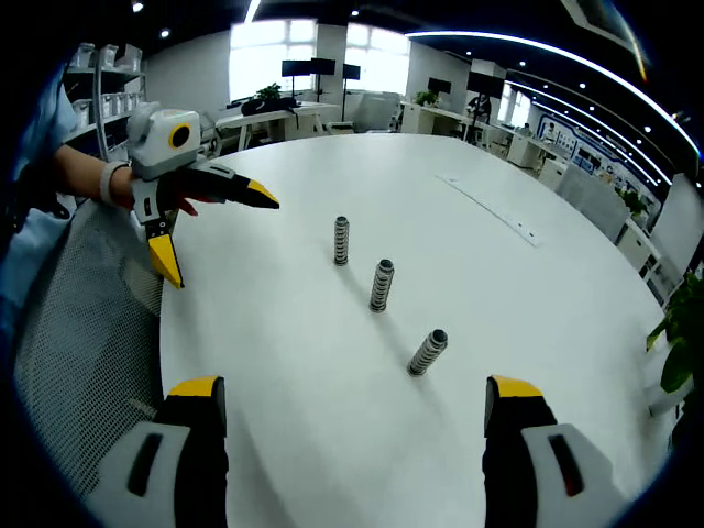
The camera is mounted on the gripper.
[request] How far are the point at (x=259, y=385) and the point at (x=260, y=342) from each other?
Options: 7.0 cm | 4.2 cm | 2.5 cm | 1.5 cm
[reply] 4.2 cm
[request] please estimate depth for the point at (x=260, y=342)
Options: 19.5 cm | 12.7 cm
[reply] 19.5 cm
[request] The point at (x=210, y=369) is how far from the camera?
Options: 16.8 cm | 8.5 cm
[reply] 16.8 cm
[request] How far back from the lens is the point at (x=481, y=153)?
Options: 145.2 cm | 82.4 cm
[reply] 82.4 cm
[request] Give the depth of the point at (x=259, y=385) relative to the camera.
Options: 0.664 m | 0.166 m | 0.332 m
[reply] 0.166 m
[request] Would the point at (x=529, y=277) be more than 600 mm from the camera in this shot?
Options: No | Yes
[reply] No
